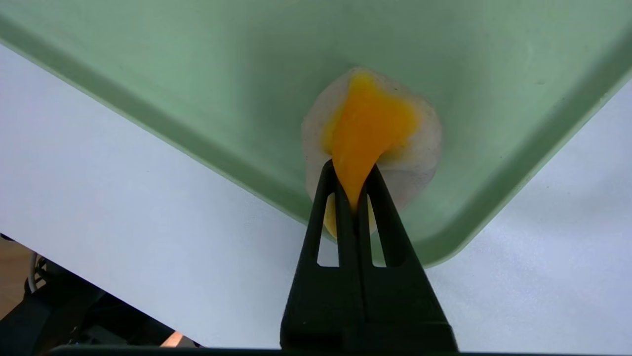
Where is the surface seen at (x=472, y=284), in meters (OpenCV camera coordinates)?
(0.083, 0.056, 0.172)

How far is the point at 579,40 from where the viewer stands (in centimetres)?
12.3

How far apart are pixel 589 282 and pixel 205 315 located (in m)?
0.224

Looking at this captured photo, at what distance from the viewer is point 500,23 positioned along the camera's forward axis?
0.412ft

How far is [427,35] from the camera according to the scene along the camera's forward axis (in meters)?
0.131

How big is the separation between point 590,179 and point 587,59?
0.174 feet

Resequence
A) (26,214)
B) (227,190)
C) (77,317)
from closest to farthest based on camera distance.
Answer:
(227,190)
(26,214)
(77,317)

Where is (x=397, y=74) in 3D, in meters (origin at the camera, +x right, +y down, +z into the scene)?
(0.034, -0.046, 0.139)

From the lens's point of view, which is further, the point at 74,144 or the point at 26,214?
the point at 26,214

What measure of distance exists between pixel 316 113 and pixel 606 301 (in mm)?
177

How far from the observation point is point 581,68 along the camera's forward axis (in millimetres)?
127

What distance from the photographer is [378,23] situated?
133 millimetres

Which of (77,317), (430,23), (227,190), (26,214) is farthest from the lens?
(77,317)

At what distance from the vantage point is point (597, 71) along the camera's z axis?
126 millimetres

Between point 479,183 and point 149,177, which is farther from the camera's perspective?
point 149,177

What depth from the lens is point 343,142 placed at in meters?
0.110

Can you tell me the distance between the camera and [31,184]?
0.649ft

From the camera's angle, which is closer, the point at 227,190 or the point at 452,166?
the point at 452,166

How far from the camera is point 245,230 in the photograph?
18.4 centimetres

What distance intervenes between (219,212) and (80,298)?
0.623 feet

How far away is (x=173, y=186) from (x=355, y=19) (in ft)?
0.426

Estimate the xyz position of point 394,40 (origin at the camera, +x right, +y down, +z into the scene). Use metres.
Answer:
(0.032, -0.059, 0.134)

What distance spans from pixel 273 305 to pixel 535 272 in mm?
148
